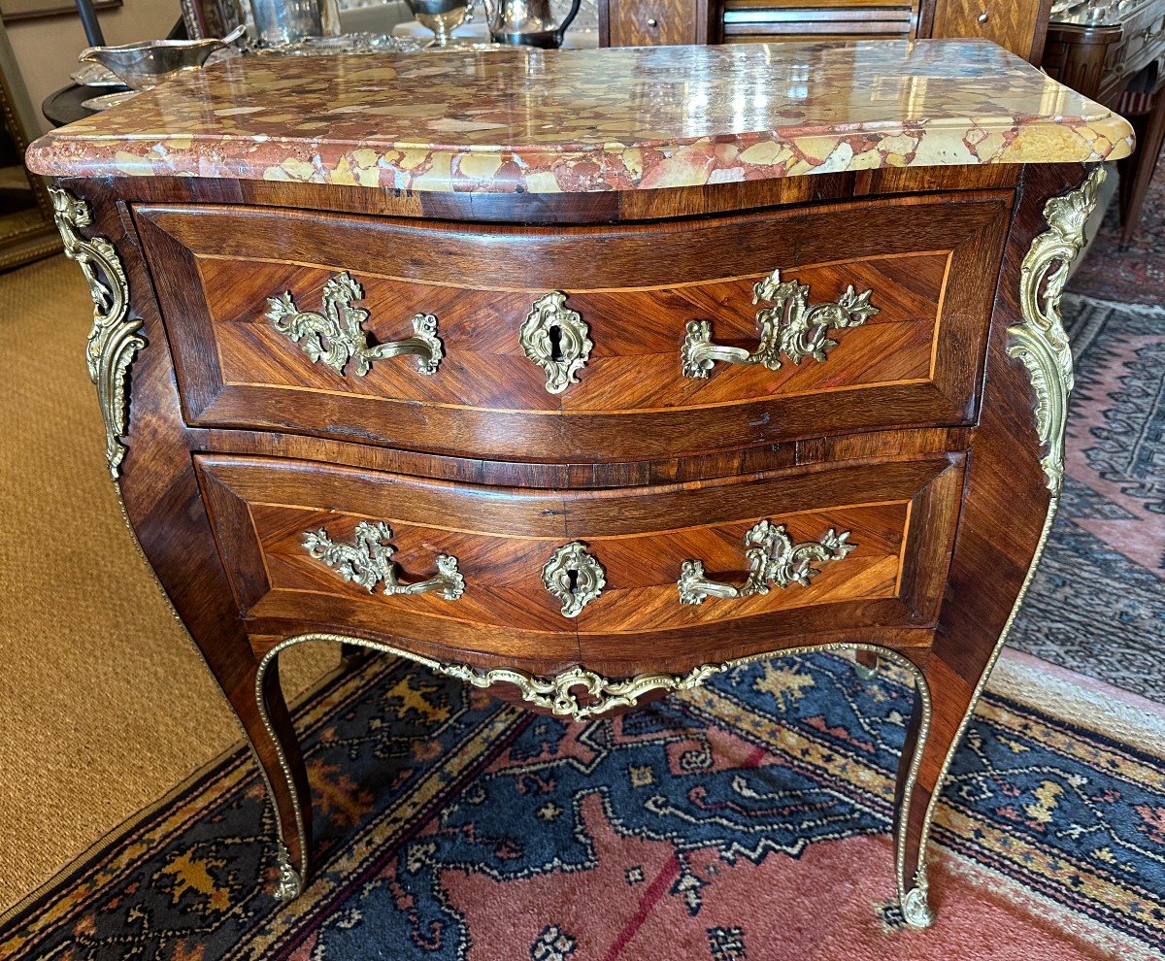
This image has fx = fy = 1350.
the marquetry chest of drawers depth from viewpoint: 4 feet
camera-to-upper drawer at <577, 325> distance: 4 feet
depth to the point at <299, 474>: 4 feet
